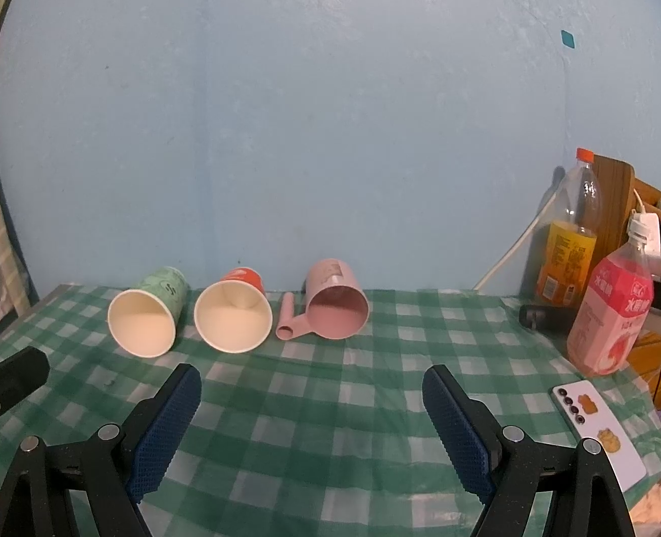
What's the camera's distance to the spot at (x=474, y=449) (centimetres)? No need to be exact. Number only.
7
I'm trying to tell which is farther from the camera, the spot at (x=137, y=490) or the spot at (x=404, y=248).
spot at (x=404, y=248)
Roughly how far is the spot at (x=404, y=248) from the spot at (x=358, y=343) in the actual scene (centimetres)? No need to be exact. Number only.
17
Please report the distance between the lens and the spot at (x=471, y=254). Give it in centimetres. No need to be exact. Number only.
45
Using depth, how far is the spot at (x=434, y=101) from the spot at (x=471, y=254) (centimetres)? No need to be exact. Number only.
23
Check: the spot at (x=434, y=101) nearer than 50 centimeters to camera?
Yes.
How far off is the spot at (x=204, y=204) from whoever took this picture (centimetres)? No need to be exact. Number only.
42
